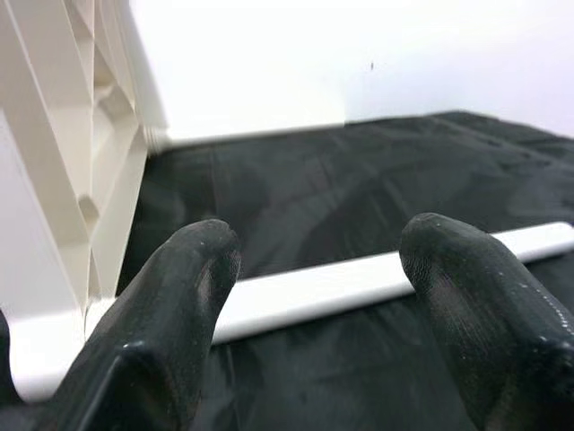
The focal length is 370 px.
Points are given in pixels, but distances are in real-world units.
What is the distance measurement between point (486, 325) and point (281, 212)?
13.99 inches

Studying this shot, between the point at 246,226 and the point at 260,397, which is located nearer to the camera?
the point at 260,397

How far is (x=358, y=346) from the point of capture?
0.244 meters

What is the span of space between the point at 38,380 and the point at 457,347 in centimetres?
22.1

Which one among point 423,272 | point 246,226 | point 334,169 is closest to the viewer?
point 423,272

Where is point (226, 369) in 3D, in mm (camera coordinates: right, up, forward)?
(-39, -98, 226)

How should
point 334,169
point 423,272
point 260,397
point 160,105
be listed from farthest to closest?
point 160,105 → point 334,169 → point 260,397 → point 423,272

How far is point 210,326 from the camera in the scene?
0.077 m

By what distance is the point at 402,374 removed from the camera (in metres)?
0.225

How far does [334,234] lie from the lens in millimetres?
368

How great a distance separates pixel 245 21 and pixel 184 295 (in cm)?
69.3

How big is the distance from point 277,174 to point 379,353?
32.8cm

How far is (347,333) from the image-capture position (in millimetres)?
254

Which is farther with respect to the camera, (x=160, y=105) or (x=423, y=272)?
(x=160, y=105)

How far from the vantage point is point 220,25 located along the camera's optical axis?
0.649 m

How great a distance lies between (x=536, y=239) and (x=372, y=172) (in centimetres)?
22.8

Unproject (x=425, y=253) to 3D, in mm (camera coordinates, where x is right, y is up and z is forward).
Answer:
(33, -10, 88)

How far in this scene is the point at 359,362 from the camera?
233 mm

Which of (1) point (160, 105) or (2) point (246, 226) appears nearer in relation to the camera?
(2) point (246, 226)

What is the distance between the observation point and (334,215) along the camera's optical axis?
40.3cm

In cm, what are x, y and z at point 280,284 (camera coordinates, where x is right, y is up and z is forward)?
(-0.7, -5.2, 26.7)

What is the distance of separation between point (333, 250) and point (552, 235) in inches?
7.93

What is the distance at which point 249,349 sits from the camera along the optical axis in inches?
9.43
